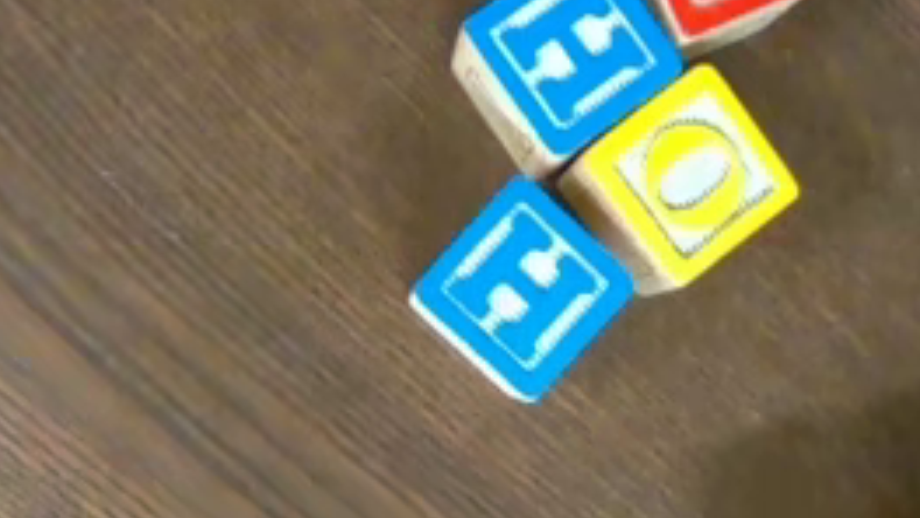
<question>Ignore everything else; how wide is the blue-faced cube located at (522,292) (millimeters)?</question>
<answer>30</answer>
